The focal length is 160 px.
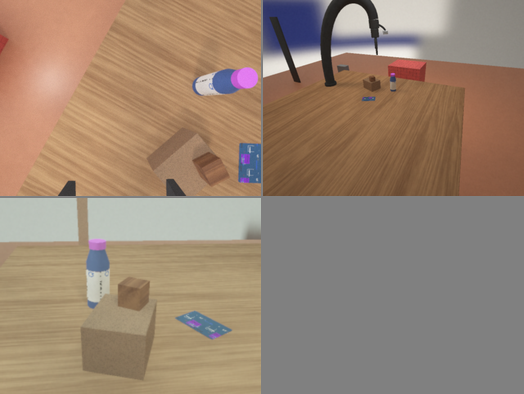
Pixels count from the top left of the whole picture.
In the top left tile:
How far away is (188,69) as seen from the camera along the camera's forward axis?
1.223 feet

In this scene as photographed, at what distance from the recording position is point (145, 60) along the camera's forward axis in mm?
365

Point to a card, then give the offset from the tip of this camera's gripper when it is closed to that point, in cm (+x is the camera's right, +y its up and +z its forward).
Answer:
(250,163), offset (27.2, -7.0, 24.7)

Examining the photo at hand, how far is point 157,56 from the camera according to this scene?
367 mm

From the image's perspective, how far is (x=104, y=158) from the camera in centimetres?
35.2

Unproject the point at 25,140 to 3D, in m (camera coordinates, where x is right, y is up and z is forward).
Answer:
(-0.832, -0.337, 1.221)

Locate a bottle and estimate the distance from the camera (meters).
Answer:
[225,82], 0.271 meters

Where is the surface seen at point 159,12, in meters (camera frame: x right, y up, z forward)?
(0.064, 0.192, 0.370)

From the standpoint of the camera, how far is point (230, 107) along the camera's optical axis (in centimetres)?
37.9

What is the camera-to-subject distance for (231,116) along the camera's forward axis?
37.9cm

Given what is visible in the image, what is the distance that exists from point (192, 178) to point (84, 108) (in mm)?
248

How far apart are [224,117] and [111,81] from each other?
0.262 metres

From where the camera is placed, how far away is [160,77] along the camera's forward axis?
36.7 centimetres

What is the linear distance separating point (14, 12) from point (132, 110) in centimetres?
146.7

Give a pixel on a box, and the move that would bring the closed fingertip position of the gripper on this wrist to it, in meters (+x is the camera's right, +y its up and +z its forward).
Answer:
(180, 161), offset (0.097, -0.039, 0.166)

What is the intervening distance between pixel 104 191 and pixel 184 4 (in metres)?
0.452

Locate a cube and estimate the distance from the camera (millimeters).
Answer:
[211, 168], 267 millimeters

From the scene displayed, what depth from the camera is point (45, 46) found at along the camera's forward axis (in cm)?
125.0

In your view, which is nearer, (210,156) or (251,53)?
(210,156)
